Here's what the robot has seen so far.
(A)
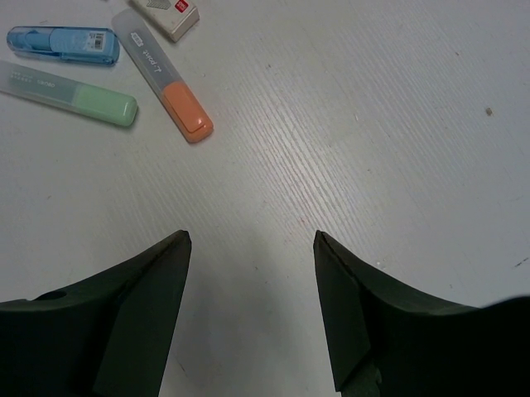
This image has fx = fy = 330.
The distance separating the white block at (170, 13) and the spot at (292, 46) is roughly 9.9 centimeters.
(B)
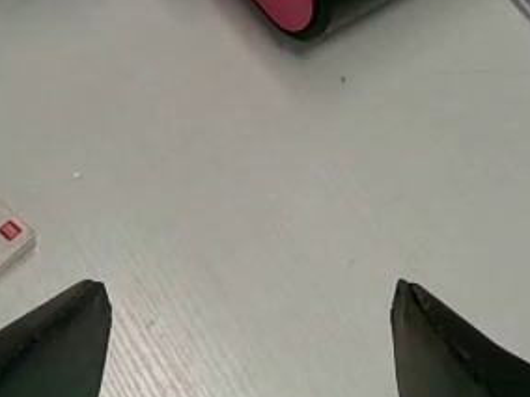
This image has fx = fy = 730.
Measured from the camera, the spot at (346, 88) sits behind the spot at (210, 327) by 9.5 centimeters.
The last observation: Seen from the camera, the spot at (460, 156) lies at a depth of 46.3 centimeters.
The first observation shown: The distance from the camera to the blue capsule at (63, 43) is 25.1 centimeters.
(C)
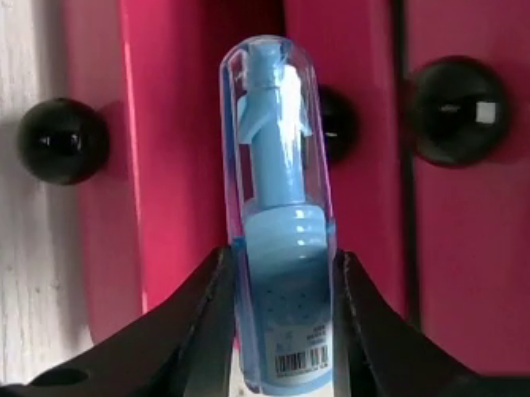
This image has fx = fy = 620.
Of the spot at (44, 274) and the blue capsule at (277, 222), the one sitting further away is the spot at (44, 274).
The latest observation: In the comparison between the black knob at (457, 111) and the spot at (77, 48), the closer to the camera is the black knob at (457, 111).
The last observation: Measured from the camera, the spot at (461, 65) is 15.6 centimeters away.
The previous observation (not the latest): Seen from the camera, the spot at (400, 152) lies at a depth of 45.2 centimeters.
